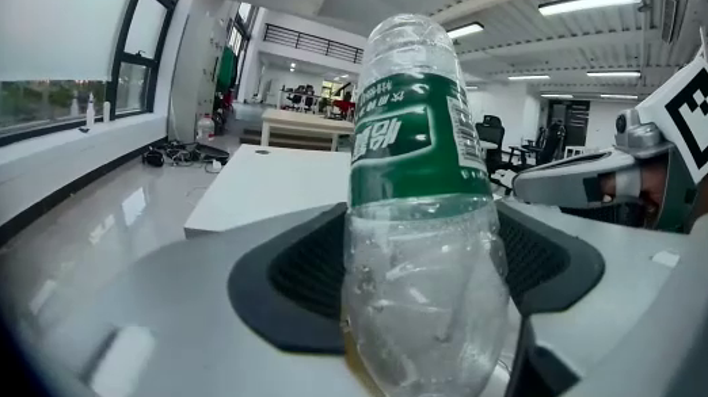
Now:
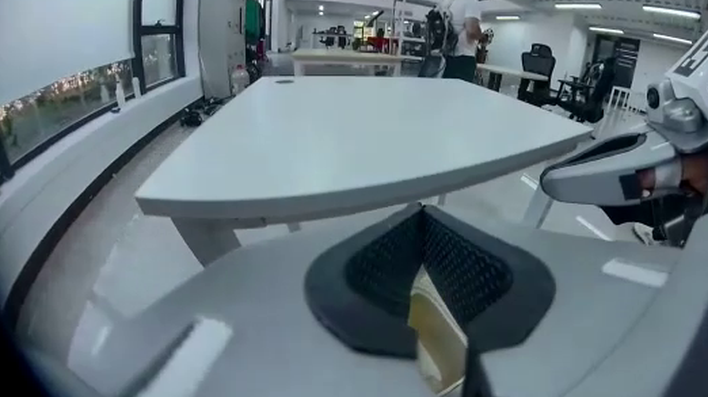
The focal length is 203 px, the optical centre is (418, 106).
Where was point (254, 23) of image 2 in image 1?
[227, 74]
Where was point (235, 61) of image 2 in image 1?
[203, 109]
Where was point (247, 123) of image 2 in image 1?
[244, 189]
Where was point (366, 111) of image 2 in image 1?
[327, 186]
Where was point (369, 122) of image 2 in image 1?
[328, 195]
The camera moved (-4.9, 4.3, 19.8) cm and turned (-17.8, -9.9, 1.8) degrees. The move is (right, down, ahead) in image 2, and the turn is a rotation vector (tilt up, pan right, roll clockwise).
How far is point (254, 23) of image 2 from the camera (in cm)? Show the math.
Same point in image 1: (227, 74)
Lens distortion: too large to triangulate
Estimated depth: about 299.0 cm
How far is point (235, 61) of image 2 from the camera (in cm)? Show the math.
Same point in image 1: (203, 109)
Lens distortion: too large to triangulate
Estimated depth: about 230.6 cm
